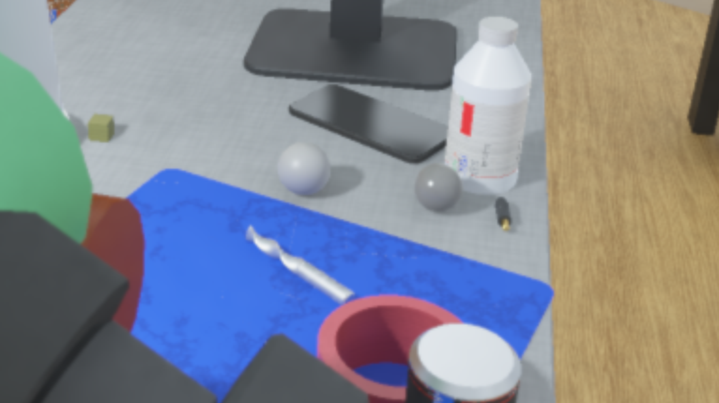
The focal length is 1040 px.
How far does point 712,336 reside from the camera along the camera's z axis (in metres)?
2.251

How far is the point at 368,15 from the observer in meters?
1.118

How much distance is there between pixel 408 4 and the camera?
1.257m

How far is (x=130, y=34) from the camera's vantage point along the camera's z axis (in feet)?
3.753

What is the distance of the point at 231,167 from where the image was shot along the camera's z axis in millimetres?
911

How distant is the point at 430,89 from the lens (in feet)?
3.469

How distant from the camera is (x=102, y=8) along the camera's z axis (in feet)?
3.953

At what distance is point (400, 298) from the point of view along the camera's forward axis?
0.689m

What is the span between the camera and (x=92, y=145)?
93.1 cm
